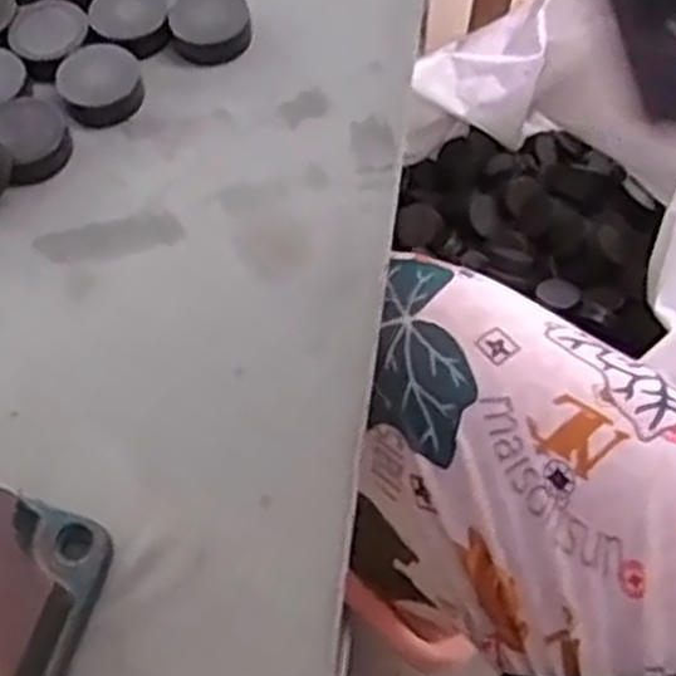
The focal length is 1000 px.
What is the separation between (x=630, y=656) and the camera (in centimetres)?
39.0

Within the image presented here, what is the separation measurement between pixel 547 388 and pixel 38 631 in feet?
0.743

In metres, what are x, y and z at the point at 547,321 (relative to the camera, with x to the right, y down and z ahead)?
(0.085, -0.007, 0.410)

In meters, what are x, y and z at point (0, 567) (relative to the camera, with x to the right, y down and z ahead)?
(-0.097, 0.066, 0.284)

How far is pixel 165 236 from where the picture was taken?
0.382 meters

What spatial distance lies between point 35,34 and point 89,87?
3.6cm

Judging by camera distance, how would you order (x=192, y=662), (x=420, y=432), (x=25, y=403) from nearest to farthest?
1. (x=192, y=662)
2. (x=25, y=403)
3. (x=420, y=432)

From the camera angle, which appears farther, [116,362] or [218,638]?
[116,362]

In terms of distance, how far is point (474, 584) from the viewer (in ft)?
1.411

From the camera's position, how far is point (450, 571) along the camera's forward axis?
1.447 ft

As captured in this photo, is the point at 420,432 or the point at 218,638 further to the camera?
the point at 420,432

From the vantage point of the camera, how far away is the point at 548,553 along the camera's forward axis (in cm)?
40.7

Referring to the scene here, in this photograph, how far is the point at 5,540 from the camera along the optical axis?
0.941ft

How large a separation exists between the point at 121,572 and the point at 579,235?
0.717ft

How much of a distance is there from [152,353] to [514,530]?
0.547 feet

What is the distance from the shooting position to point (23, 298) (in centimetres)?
37.2

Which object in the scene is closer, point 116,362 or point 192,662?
point 192,662

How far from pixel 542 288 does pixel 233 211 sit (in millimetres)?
129

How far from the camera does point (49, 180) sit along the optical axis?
1.285ft

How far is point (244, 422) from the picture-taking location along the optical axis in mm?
348

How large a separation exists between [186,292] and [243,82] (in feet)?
0.316

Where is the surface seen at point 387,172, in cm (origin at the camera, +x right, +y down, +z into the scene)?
(1.9, -6.4, 38.9)

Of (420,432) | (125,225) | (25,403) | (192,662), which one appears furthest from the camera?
(420,432)
